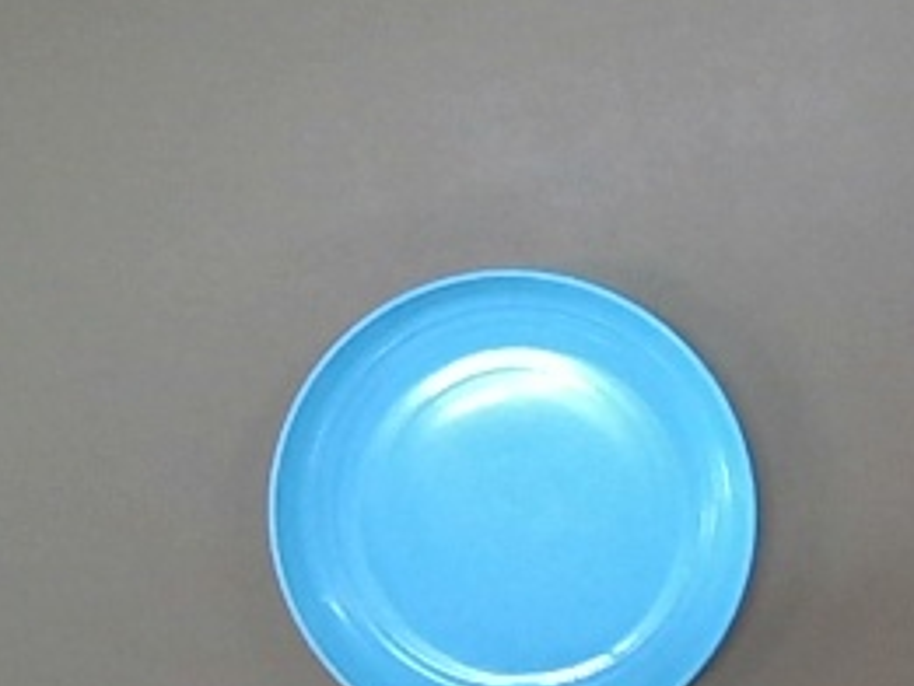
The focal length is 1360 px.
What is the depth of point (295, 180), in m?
0.57
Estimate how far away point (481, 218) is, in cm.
56.8
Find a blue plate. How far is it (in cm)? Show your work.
Location: (509, 470)
Opposite edges: (271, 514), (754, 514)
Span in the image = 754 - 271 = 483 px
Physical span: about 19.8 cm
Depth = focal length * physical span / span in the image = 1360 * 19.8 / 483 = 55.8 cm
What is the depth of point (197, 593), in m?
0.58
